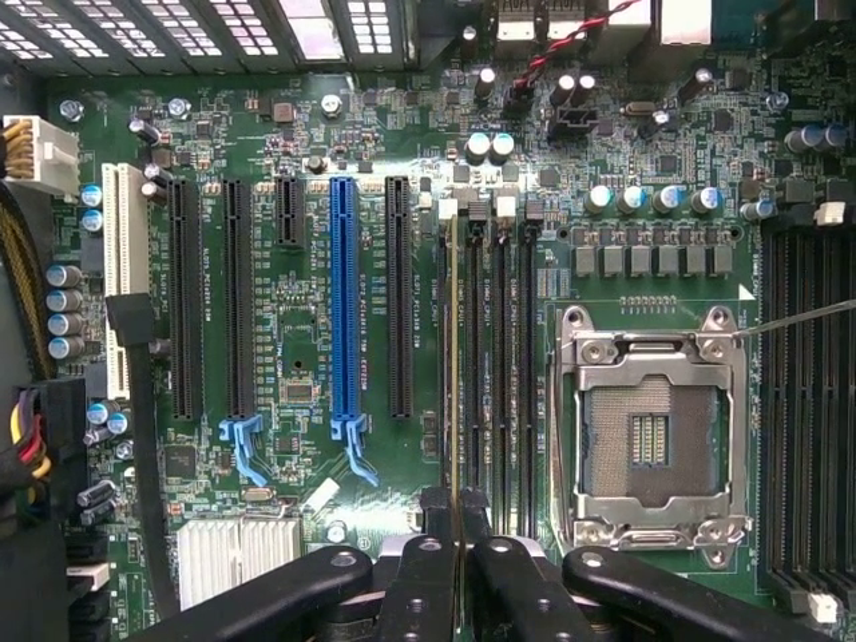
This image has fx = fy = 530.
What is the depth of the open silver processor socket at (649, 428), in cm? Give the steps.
Physical span ~ 8.3 cm
Opposite edges: (648, 332), (652, 549)
Span in the image = sqrt((652 - 648)**2 + (549 - 332)**2) = 217 px
Depth = focal length * physical span / span in the image = 530 * 8.3 / 217 = 20.3 cm
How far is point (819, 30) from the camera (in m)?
0.18
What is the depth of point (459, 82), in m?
0.20
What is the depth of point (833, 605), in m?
0.19
